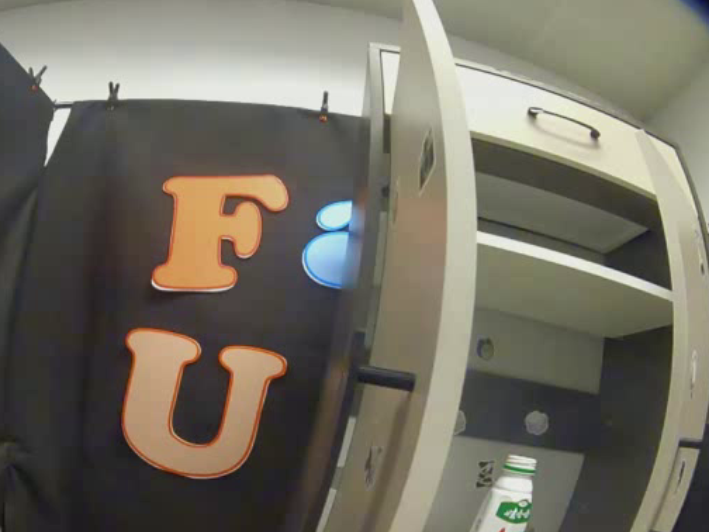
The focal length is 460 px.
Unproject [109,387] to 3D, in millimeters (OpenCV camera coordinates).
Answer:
(-505, 286, 801)

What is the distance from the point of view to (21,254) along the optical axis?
31.88 inches

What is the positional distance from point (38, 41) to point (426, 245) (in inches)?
67.21

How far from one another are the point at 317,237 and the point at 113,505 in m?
0.806

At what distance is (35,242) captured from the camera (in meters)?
0.839

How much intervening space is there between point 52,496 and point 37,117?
1090 millimetres

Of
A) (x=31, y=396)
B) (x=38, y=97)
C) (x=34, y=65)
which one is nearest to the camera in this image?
(x=31, y=396)

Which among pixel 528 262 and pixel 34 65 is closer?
pixel 528 262

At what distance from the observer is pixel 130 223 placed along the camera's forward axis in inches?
36.78

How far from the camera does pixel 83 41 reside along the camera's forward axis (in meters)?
1.196

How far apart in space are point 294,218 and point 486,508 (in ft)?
2.485

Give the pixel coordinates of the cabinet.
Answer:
(559,289)

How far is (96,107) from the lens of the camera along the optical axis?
3.502ft

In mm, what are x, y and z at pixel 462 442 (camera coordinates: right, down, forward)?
(196, 302, 673)

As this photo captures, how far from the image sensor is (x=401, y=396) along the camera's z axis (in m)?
0.241

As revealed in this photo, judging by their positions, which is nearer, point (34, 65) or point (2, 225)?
point (2, 225)

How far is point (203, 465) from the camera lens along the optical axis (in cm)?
78.7

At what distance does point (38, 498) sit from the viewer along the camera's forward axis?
2.093 feet
